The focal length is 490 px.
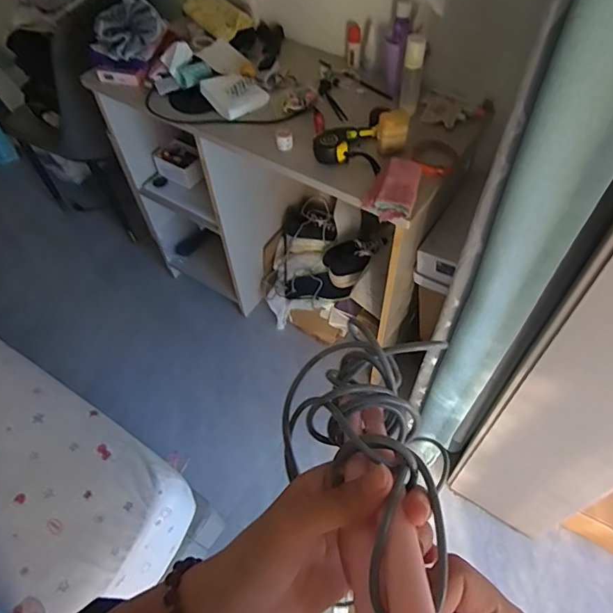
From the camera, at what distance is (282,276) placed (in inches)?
62.39

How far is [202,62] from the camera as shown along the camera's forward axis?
1154 millimetres

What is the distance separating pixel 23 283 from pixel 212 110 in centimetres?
125.5

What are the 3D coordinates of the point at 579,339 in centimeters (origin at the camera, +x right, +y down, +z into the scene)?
(39.7, 4.9, 68.0)

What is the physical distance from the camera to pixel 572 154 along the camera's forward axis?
0.555m

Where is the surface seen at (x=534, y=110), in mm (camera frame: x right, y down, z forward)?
(265, -225, 556)

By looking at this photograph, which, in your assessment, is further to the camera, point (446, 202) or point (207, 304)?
point (207, 304)

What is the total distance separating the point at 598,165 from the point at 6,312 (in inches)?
77.68

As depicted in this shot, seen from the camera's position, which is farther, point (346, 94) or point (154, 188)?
point (154, 188)

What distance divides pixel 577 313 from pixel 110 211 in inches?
68.45

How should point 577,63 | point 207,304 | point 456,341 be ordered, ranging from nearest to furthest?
point 577,63
point 456,341
point 207,304

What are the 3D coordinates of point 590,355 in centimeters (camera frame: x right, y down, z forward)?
(42.2, 7.4, 69.2)

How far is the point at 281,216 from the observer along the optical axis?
1572mm

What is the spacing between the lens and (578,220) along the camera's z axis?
1.990ft

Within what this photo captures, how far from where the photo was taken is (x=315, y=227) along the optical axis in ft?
5.095

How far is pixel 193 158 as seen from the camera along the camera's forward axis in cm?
143.0

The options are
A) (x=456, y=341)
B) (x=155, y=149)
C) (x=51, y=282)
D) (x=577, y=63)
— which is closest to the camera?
(x=577, y=63)

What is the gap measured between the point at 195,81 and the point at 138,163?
0.392 metres

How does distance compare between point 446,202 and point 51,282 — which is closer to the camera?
point 446,202

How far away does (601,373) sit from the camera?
70.3 cm

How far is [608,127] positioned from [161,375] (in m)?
1.421

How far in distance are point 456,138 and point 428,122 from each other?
0.240 ft

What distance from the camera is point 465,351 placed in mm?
917
